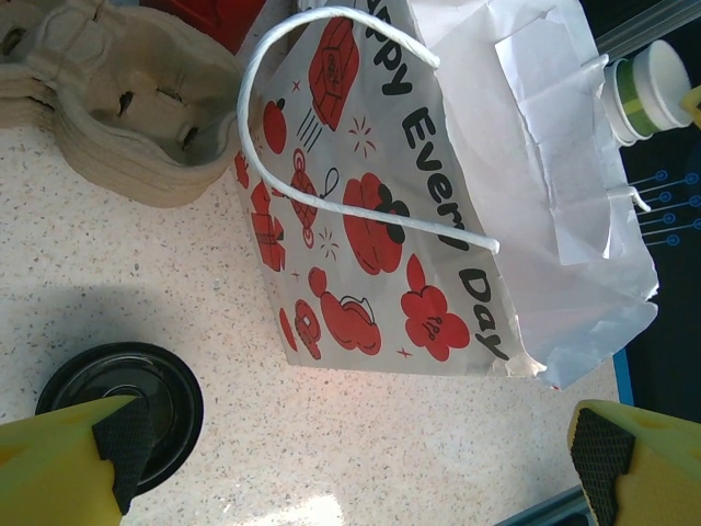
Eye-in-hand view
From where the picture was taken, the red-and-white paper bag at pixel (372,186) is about nine inches away.
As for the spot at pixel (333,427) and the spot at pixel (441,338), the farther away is the spot at pixel (333,427).
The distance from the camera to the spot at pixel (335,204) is seven inches.
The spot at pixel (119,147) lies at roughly ten inches from the camera.
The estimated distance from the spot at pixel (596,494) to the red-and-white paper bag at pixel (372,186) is seven inches.
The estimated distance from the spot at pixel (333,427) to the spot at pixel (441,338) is nine inches.
